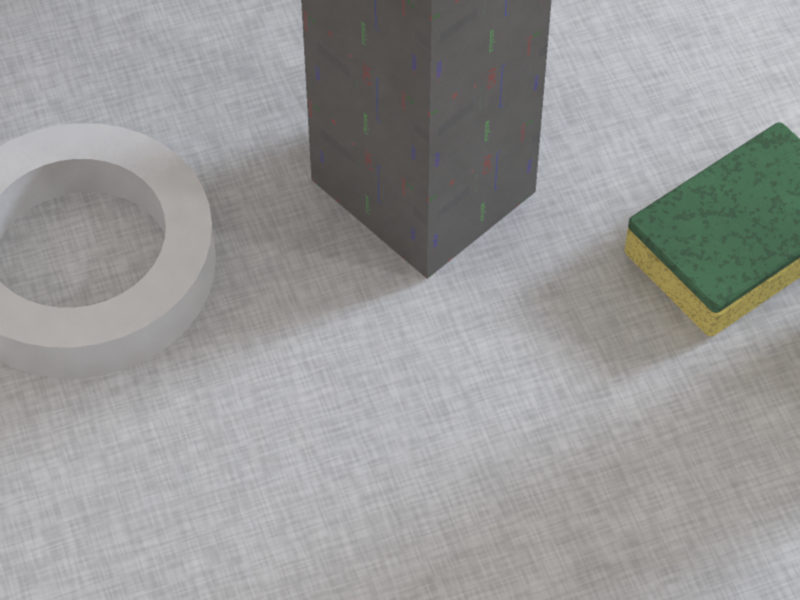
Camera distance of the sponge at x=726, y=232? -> 93.4 centimeters.
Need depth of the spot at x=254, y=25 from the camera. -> 102.8 centimeters.
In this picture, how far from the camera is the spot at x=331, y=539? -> 88.3 centimeters.
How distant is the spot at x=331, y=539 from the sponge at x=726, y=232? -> 21.0 centimeters.
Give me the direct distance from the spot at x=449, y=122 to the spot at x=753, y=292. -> 15.3 centimeters.
